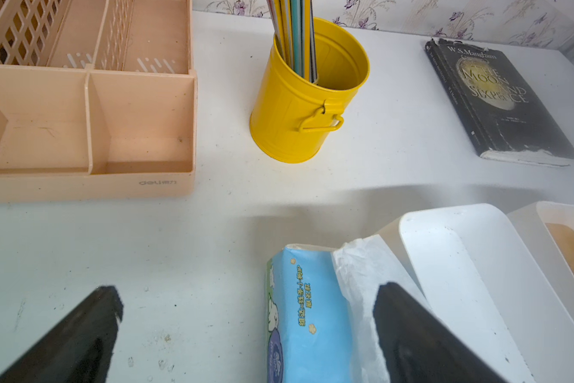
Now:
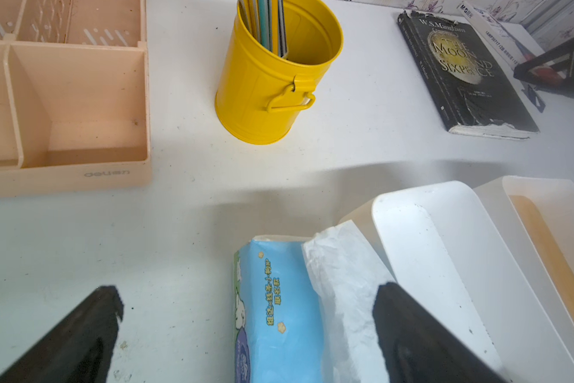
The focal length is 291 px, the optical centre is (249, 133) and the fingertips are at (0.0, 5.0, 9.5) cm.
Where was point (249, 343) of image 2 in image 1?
[282, 341]
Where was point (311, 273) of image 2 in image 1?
[340, 279]
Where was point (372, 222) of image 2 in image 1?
[401, 242]
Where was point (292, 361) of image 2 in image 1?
[322, 361]
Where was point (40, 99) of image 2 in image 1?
[105, 117]
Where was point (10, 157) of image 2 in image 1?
[81, 165]
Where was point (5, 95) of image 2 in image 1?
[82, 113]
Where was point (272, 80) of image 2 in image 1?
[303, 103]
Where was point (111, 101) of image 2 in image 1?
[162, 120]
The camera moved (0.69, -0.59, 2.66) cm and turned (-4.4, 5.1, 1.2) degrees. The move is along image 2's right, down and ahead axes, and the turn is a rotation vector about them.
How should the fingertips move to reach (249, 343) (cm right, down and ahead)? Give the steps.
Same point in image 1: (282, 341)
Lens distortion: small
With the camera's turn undone = (282, 341) rotated by (4.4, -5.1, -1.2) degrees = (259, 307)
Parallax in y = 307 - 343 = -36 px
Pixels from centre = 307 - 133 = 174 px
Depth = (focal length × move down - pixels from centre × move ahead) / parallax = (291 × (-0.59) - 174 × 2.66) / (-36) = (-171.69 - 462.84) / (-36) = -634.53 / (-36) = 17.6 cm
Right of the camera ≈ 0.0 cm
Down from the camera ≈ 11.9 cm
Offset = (right, down, depth) - fingertips = (0.0, 11.9, 17.6) - (0.0, 5.0, 9.5) = (0.0, 6.9, 8.1) cm
Between the fingers? no
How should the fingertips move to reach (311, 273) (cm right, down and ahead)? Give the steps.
Same point in image 1: (340, 279)
Lens distortion: small
With the camera's turn undone = (340, 279) rotated by (4.4, -5.1, -1.2) degrees = (312, 247)
Parallax in y = 247 - 273 = -26 px
Pixels from centre = 247 - 133 = 114 px
Depth = (focal length × move down - pixels from centre × move ahead) / parallax = (291 × (-0.59) - 114 × 2.66) / (-26) = (-171.69 - 303.24) / (-26) = -474.93 / (-26) = 18.3 cm
Right of the camera ≈ 3.9 cm
Down from the camera ≈ 8.3 cm
Offset = (right, down, depth) - fingertips = (3.9, 8.3, 18.3) - (0.0, 5.0, 9.5) = (3.9, 3.3, 8.8) cm
Between the fingers? no
